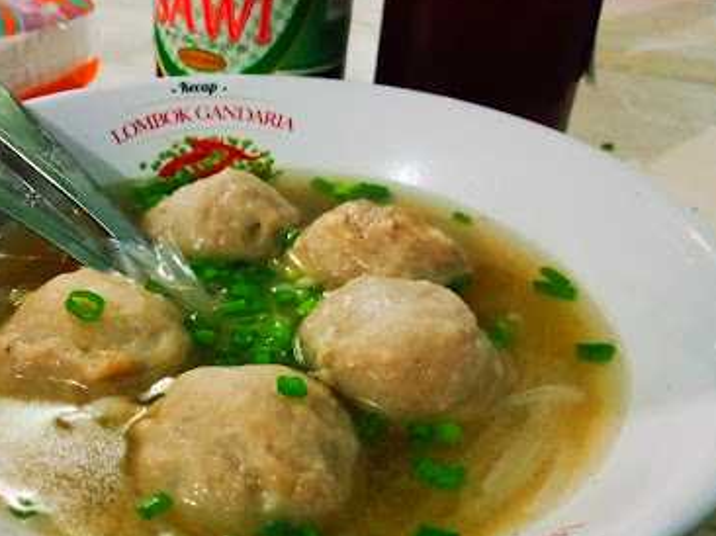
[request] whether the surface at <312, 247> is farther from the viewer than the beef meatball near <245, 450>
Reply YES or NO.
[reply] YES
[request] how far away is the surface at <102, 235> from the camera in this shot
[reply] It's about 33.1 centimeters away.
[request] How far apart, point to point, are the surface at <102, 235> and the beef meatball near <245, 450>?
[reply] Close to 8.9 centimeters.
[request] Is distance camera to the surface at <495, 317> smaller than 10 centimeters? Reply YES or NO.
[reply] NO
